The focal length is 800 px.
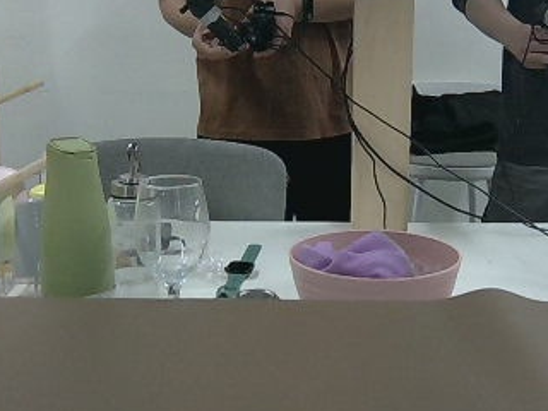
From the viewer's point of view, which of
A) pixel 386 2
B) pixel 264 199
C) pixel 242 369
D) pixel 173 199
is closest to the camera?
pixel 242 369

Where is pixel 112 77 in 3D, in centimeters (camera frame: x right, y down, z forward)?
(-51.2, -40.6, 258.0)

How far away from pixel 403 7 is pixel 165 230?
0.64 metres

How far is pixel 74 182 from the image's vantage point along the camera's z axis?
2.537 ft

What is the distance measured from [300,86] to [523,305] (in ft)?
3.36

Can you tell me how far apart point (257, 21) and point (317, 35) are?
0.20 meters

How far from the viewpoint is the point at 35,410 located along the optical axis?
53.8cm

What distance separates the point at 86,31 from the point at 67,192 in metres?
1.89

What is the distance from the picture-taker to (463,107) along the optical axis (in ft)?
7.61

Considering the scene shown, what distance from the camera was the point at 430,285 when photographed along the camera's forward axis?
0.81 metres

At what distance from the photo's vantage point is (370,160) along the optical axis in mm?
1293

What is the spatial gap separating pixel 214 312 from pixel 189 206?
0.14 m

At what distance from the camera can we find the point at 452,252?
0.91 m

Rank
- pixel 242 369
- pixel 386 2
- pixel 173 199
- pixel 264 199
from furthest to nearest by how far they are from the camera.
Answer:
1. pixel 264 199
2. pixel 386 2
3. pixel 173 199
4. pixel 242 369

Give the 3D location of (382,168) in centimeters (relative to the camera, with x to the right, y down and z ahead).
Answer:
(17.8, -6.0, 129.6)

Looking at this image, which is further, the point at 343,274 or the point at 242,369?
the point at 343,274

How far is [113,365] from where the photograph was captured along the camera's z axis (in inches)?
23.75

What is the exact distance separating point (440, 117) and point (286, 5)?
84.7 centimetres

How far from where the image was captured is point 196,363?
601 mm

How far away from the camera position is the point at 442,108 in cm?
230.6

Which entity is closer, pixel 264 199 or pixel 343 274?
pixel 343 274

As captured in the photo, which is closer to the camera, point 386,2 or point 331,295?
point 331,295

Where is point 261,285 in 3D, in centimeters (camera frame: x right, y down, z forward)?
(-1.7, 10.8, 108.7)
